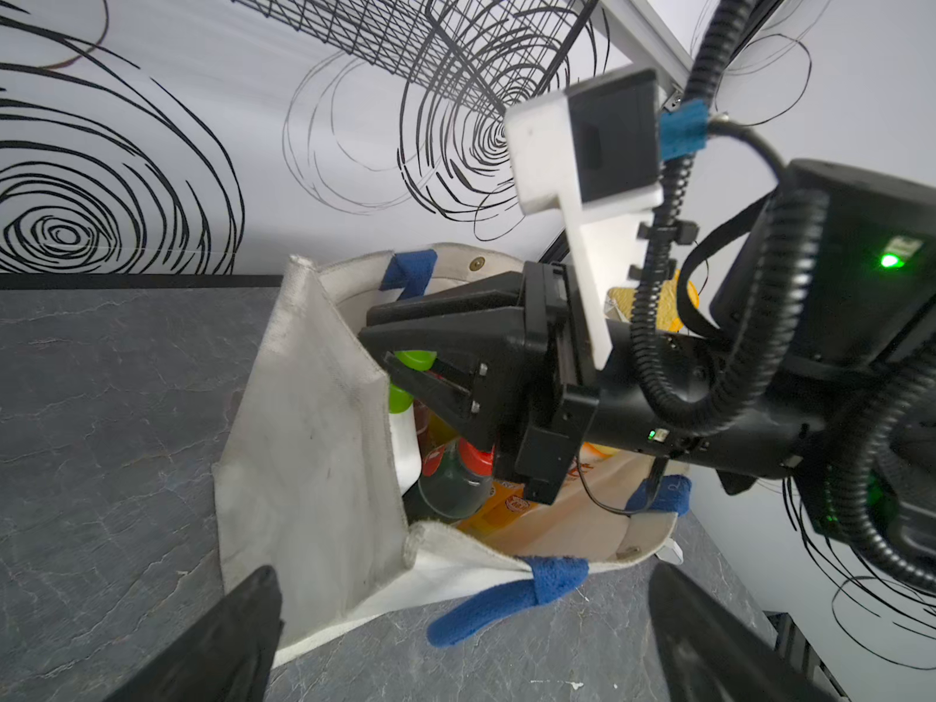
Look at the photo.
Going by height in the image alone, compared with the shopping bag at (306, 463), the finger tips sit lower.
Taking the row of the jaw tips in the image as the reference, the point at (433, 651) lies below it.
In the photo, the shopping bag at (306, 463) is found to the left of the gripper.
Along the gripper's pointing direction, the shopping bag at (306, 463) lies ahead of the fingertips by 0.112 m.
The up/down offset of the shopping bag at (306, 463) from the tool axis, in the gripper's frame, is 0.065 m down.
